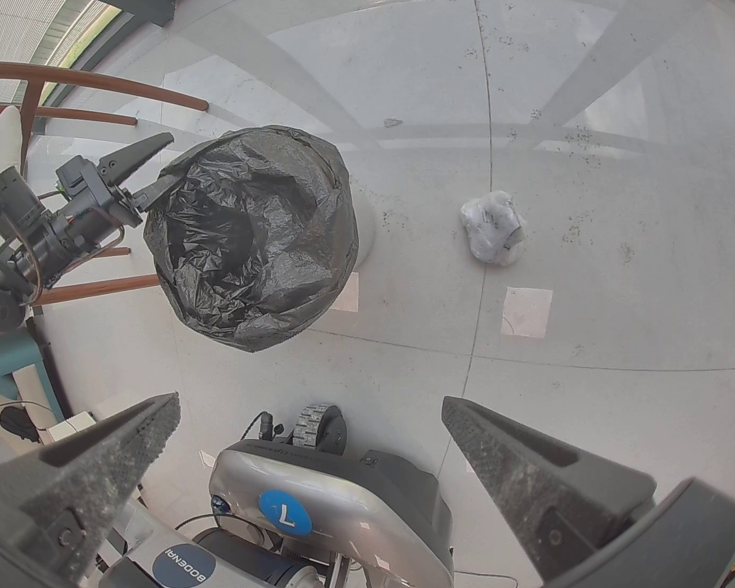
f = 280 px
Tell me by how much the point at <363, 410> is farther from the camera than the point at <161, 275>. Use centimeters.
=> 29.9 centimeters
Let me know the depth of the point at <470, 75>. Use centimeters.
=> 36.4 centimeters
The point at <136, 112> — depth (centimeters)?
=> 54.2 centimeters
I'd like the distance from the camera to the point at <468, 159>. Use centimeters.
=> 40.8 centimeters
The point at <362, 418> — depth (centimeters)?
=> 58.9 centimeters
